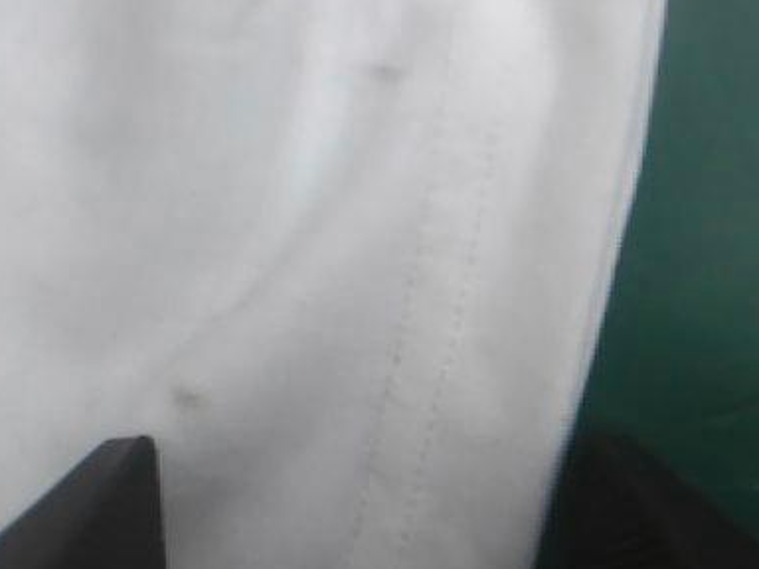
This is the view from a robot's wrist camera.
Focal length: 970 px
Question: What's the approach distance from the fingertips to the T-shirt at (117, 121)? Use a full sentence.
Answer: The approach-axis offset between the TCP and the T-shirt at (117, 121) is 2.3 cm.

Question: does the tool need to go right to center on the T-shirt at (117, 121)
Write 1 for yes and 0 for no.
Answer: 0

